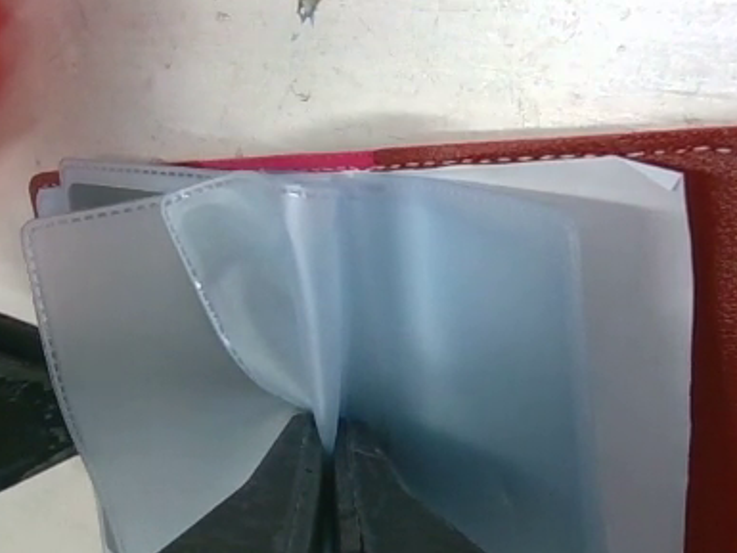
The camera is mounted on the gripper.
The scene depth at the point at 713,64 is 102 mm.
Out of the point at 194,238 and the point at 134,60, the one further from the camera is the point at 134,60.
The range from the camera to the point at 525,176 is 118 mm.
The range from the camera to the point at 94,192 is 157 mm.
Between the point at 247,351 and the point at 713,64, the distance is 83 mm.
